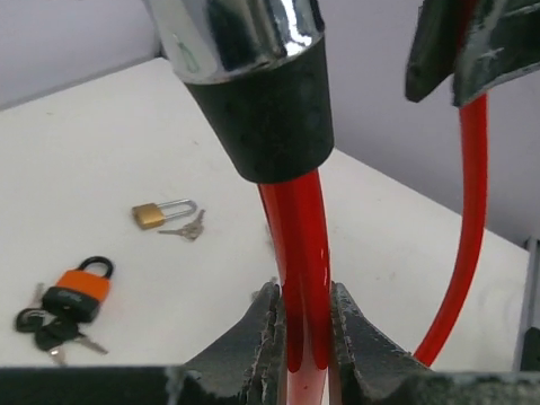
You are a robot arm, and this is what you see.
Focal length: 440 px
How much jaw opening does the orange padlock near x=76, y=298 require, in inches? 1.7 inches wide.
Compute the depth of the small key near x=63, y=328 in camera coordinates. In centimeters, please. Looks like 37.7 centimeters.
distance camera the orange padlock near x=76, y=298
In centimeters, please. That's 38.3 centimeters.
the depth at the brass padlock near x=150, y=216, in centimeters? Looks like 49.2 centimeters.
